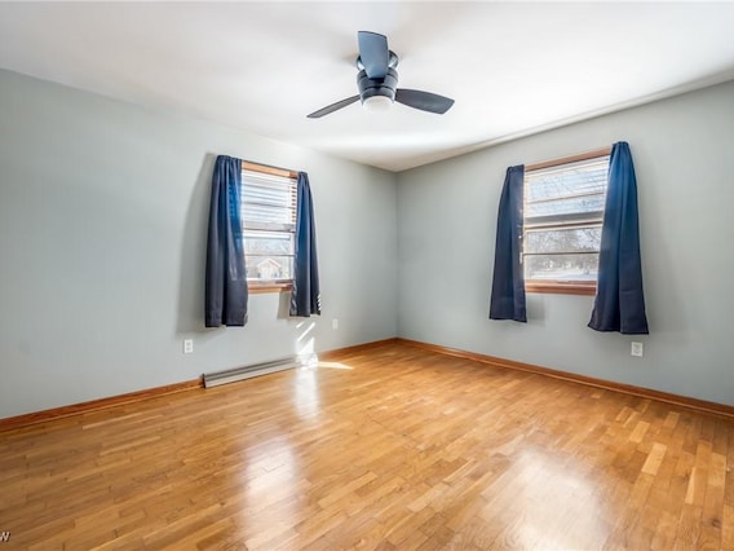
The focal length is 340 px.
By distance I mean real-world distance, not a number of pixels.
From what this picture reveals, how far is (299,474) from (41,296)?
232 cm

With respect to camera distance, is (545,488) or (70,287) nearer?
(545,488)

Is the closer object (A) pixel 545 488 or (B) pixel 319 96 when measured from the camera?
(A) pixel 545 488

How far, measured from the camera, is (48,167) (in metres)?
2.44

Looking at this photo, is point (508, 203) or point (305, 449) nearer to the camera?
point (305, 449)

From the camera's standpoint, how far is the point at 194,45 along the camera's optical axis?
210 centimetres

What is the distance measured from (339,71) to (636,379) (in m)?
3.57

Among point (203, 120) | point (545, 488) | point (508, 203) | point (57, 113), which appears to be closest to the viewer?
point (545, 488)

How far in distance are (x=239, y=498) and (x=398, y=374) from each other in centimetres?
219

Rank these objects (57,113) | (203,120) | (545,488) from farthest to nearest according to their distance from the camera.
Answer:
(203,120)
(57,113)
(545,488)

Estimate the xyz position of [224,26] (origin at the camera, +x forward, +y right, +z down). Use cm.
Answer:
(194, -83, -145)

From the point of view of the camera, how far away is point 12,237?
231 centimetres

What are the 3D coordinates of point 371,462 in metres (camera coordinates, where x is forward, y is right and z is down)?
(1.98, 0.02, 1.09)

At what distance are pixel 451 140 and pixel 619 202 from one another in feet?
5.61

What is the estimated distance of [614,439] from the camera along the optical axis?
91.2 inches

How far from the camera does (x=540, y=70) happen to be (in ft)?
8.16

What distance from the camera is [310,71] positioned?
7.89 ft

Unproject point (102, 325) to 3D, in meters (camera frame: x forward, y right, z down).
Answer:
(2.66, -2.15, 0.41)

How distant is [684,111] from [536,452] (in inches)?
116

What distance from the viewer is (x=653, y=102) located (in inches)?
118

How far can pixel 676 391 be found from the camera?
294 cm

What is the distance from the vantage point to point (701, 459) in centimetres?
209

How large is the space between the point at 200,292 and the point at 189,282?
0.15m
